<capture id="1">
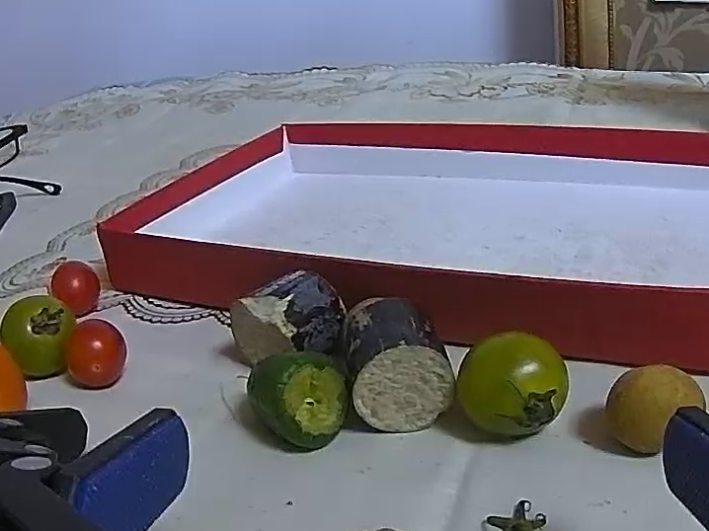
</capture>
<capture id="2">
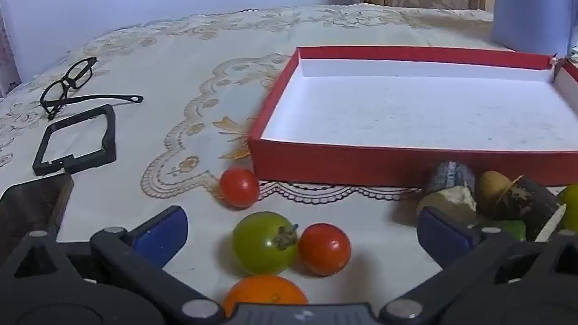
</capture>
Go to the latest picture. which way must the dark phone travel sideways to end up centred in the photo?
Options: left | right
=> right
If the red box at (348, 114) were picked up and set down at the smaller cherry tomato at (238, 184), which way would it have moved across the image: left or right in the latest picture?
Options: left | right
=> left
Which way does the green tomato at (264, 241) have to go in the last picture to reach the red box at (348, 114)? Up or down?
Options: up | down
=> up
